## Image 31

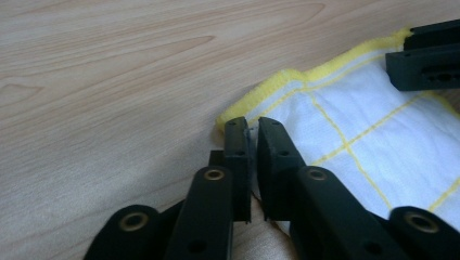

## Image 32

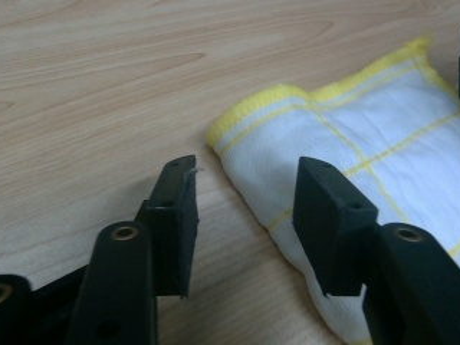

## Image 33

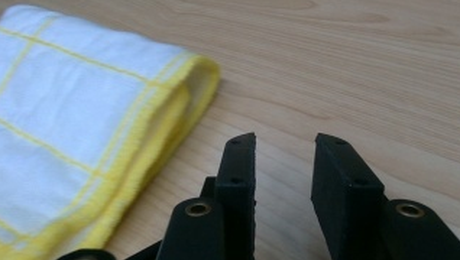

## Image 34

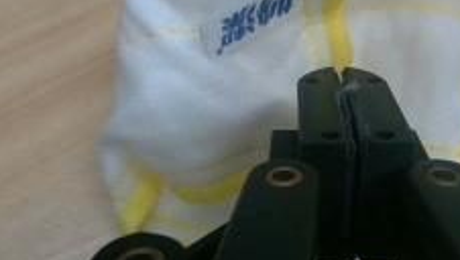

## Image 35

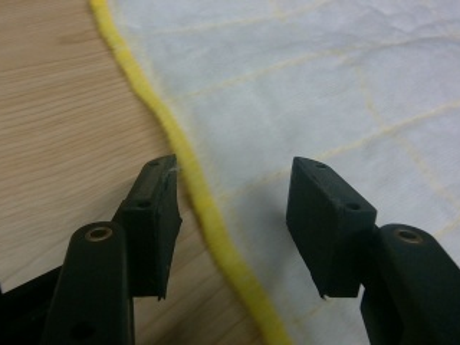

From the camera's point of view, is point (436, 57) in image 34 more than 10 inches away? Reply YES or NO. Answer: NO.
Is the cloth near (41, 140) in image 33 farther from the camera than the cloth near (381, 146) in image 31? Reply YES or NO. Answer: YES.
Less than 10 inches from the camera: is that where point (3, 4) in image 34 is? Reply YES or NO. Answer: YES.
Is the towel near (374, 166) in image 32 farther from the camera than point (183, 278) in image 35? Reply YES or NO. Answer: YES.
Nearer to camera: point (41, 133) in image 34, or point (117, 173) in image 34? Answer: Point (117, 173) in image 34.
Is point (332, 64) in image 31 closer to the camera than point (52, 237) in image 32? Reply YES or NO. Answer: NO.
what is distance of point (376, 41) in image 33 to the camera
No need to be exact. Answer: 7 inches.
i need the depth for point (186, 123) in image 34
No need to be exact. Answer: 5 inches.
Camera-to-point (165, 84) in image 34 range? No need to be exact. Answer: 5 inches.
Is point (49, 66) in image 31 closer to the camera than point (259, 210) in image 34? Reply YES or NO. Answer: NO.
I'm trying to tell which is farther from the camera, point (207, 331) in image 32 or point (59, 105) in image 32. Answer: Point (59, 105) in image 32.
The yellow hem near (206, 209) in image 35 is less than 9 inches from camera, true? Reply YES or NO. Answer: YES.
